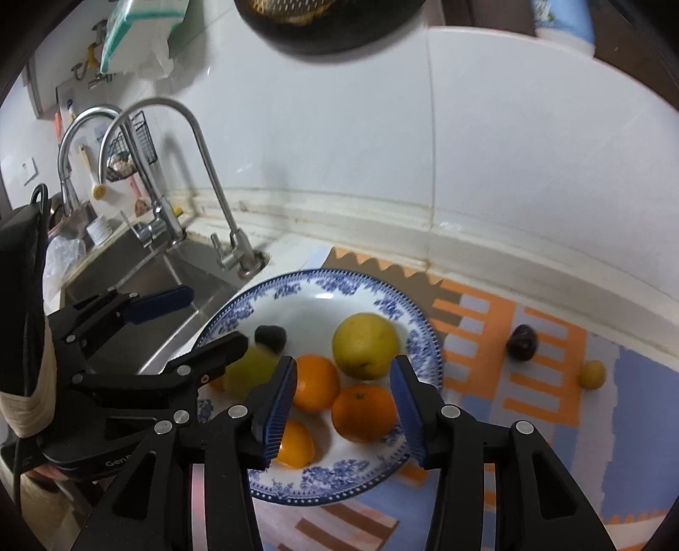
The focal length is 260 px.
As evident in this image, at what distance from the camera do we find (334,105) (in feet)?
0.716

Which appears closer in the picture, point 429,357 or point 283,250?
point 429,357

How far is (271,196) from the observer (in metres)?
0.360

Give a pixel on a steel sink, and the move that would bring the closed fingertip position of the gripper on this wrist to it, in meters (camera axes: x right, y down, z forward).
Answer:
(169, 276), offset (-0.308, -0.064, 0.259)

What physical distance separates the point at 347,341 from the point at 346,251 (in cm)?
15.3

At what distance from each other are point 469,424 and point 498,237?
0.216 m

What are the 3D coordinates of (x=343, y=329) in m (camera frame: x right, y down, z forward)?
(0.000, 0.026, 0.175)

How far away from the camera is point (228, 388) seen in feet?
0.564

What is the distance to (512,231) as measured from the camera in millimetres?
209

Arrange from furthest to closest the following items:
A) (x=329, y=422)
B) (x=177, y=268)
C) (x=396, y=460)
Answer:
(x=177, y=268), (x=329, y=422), (x=396, y=460)

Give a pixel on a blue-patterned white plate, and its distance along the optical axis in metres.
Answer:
(314, 305), 0.248 metres

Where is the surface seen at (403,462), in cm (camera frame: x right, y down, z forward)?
(3.7, 10.4, 13.2)

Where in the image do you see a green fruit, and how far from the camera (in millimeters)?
(248, 374), 165 millimeters

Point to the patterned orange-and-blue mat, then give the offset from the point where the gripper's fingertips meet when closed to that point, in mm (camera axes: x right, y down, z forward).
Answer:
(530,402), offset (142, 48, 20)

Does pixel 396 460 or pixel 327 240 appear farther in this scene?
pixel 327 240

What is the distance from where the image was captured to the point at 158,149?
0.452 metres

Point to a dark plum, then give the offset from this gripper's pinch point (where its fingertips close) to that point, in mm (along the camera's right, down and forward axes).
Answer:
(271, 337), offset (-61, 1, 79)

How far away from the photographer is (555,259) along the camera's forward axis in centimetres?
19.2

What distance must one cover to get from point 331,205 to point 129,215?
921mm

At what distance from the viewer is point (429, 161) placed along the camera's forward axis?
21.4 cm

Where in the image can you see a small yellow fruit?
(593, 374)

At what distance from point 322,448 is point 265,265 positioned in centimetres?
24.9

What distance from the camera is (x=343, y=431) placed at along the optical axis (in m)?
0.141
